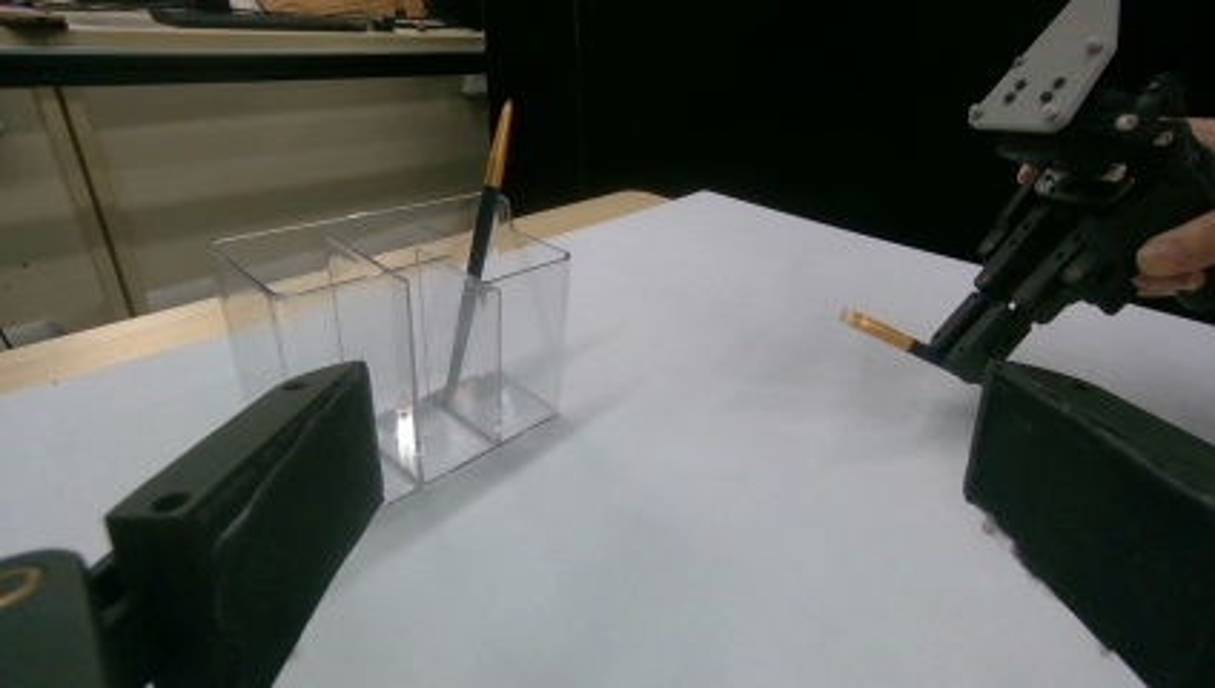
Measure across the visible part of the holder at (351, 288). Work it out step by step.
Real size ~ 13.0 cm
Opposite edges: (242, 381), (562, 320)
Apparent size = sqrt((562 - 242)**2 + (381 - 320)**2) = 326 px
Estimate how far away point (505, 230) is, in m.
0.29
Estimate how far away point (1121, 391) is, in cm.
38.1
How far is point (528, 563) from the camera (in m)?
0.23
